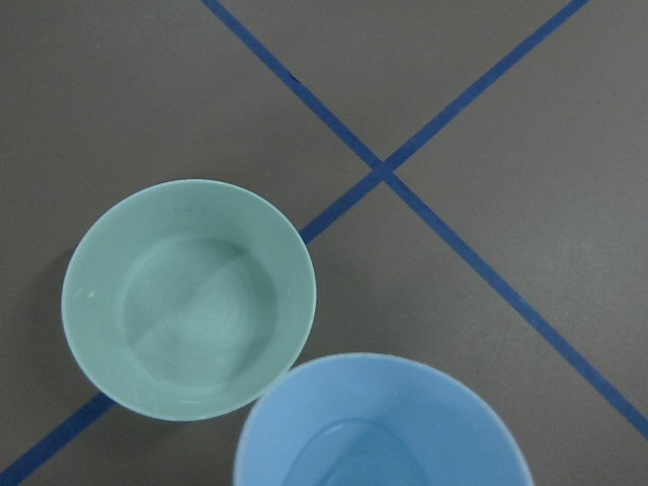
camera range to point 453,295:
30 cm
camera range to point 185,186:
25 cm
camera range to point 429,298:
30 cm
camera range to point 597,350:
30 cm
camera range to point 536,297:
31 cm
camera range to point 569,352:
30 cm
